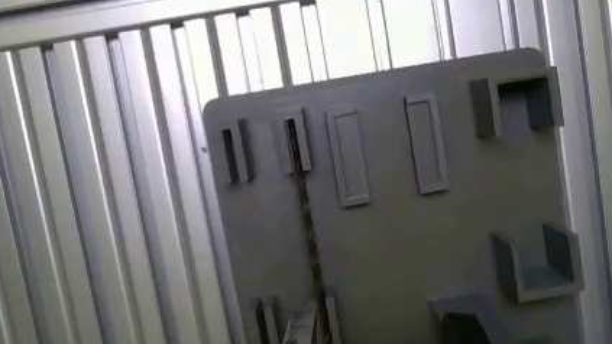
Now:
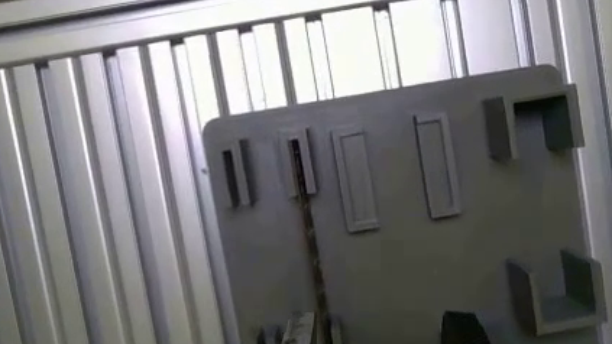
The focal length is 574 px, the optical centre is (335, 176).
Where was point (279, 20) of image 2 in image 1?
[275, 5]
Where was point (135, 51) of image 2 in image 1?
[136, 34]
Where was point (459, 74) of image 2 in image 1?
[447, 56]
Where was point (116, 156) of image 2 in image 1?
[120, 135]
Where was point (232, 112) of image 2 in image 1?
[230, 93]
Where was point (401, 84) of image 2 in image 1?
[392, 66]
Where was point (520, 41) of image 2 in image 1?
[505, 24]
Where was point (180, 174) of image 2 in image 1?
[181, 153]
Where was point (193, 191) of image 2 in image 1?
[194, 169]
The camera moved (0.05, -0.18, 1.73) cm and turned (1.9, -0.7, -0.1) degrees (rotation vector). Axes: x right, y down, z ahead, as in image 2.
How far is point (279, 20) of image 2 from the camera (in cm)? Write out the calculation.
In image 1: (275, 5)
Lens distortion: small
Without the rotation = (275, 5) rotated by (-1.9, 0.7, 0.1) degrees = (283, 26)
Parallax in y = 26 − 20 = 6 px, too small to triangulate
Depth by eye ≈ 32.9 cm
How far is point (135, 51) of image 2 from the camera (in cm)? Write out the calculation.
In image 1: (136, 34)
Lens distortion: small
Without the rotation = (136, 34) rotated by (-1.9, 0.7, 0.1) degrees = (146, 54)
Parallax in x = 146 − 135 = 11 px
Pixels from centre = 146 − 335 = -189 px
Depth = (focal length × move right − pixels from centre × move ahead) / parallax = (574 × 0.05 − (-189) × 1.73) / 11 = (28.7 − (-326.97)) / 11 = 355.67 / 11 = 32.3 cm
